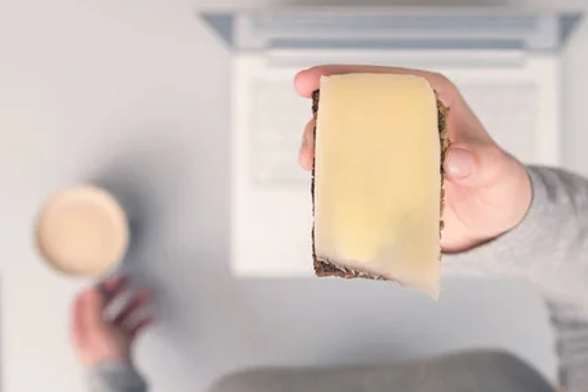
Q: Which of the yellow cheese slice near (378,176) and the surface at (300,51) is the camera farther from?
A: the surface at (300,51)
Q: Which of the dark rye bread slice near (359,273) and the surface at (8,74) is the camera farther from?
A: the surface at (8,74)
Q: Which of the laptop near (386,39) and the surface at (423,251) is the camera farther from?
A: the laptop near (386,39)
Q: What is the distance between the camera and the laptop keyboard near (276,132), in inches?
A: 40 in
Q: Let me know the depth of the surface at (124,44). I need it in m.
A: 1.03 m
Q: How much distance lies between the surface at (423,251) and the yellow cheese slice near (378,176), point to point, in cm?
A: 5 cm
